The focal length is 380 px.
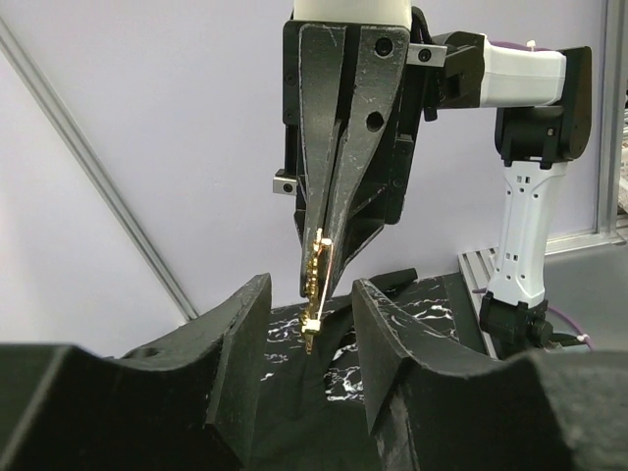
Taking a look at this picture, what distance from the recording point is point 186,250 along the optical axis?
0.968 m

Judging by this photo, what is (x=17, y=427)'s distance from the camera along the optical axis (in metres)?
0.031

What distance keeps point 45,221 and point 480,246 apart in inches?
35.88

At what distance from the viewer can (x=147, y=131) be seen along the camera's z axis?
2.653 ft

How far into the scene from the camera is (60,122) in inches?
31.22

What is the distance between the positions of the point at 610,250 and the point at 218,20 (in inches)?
34.13

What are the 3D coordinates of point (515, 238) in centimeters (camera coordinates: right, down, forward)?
(26.6, 0.0, 50.5)

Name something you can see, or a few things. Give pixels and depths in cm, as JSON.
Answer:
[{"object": "brooch", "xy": [314, 280], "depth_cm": 14.4}]

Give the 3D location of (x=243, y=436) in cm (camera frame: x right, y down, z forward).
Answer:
(-2.1, 5.8, 11.2)

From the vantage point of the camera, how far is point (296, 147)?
21.6 centimetres

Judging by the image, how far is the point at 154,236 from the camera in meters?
0.955

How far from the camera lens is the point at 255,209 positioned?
88.1 cm

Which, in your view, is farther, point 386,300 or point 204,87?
point 204,87

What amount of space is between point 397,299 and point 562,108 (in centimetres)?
50.1

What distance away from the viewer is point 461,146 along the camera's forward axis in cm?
75.2

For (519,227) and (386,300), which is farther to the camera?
(519,227)

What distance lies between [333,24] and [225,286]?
0.906 meters

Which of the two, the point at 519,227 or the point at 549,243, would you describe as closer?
the point at 519,227
